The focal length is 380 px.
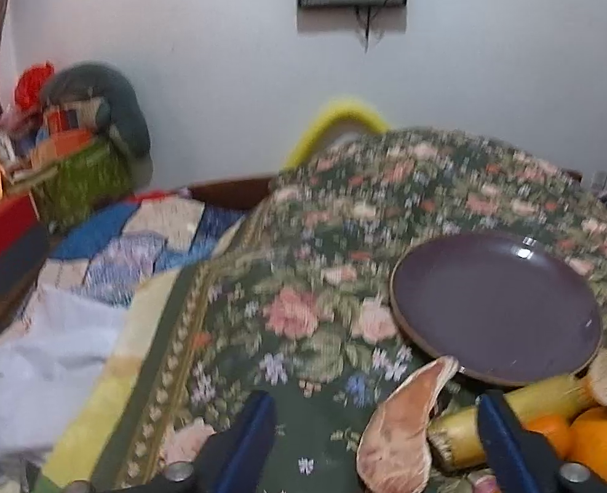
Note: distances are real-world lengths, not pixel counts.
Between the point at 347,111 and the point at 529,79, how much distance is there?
78.1 cm

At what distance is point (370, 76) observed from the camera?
4.545ft

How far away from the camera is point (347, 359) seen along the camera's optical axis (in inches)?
10.49

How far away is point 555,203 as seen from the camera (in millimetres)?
496

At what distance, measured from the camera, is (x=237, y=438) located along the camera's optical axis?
0.085m

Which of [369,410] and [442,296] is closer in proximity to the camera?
[369,410]

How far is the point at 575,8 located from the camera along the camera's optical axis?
1051 millimetres

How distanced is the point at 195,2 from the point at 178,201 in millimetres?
929

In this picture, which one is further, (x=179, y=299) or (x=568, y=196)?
(x=568, y=196)

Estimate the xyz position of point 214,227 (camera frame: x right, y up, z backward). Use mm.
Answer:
(-230, 54, -964)

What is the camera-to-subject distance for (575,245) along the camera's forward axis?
38.5cm

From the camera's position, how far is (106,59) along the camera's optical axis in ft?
4.574

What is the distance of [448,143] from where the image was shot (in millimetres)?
672

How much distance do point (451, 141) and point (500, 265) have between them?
0.424 metres

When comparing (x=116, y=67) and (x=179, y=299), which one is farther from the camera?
(x=116, y=67)

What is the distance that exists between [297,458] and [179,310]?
225 millimetres

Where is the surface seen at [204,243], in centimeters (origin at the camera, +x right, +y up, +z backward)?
(-24.4, 1.1, -91.2)

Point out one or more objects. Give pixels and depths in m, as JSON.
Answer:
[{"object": "floral table", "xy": [267, 335], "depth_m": 0.292}, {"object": "empty purple plate", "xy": [494, 304], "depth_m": 0.299}]
